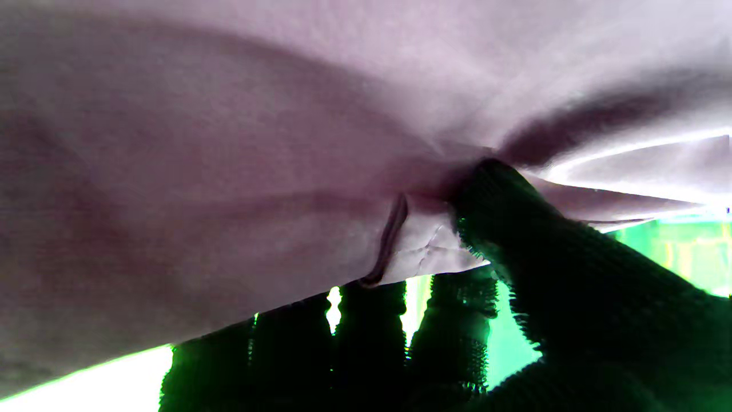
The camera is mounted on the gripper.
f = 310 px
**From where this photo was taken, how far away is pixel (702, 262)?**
About 1374 mm

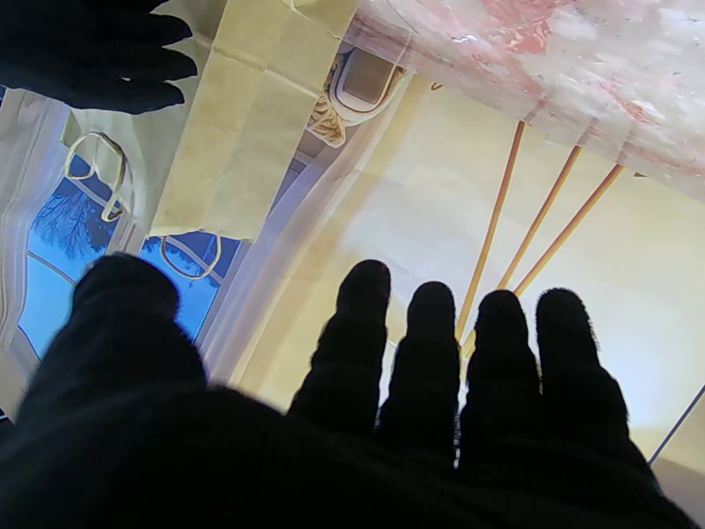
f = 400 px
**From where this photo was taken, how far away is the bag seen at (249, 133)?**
About 352 mm

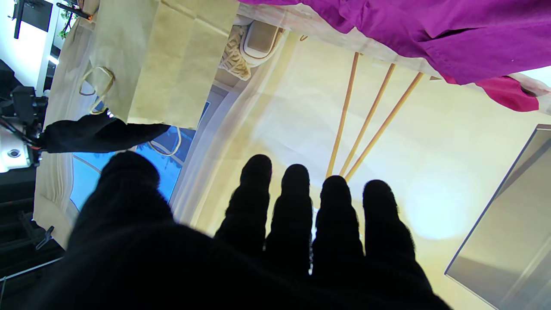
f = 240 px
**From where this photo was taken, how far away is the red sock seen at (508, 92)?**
About 365 mm

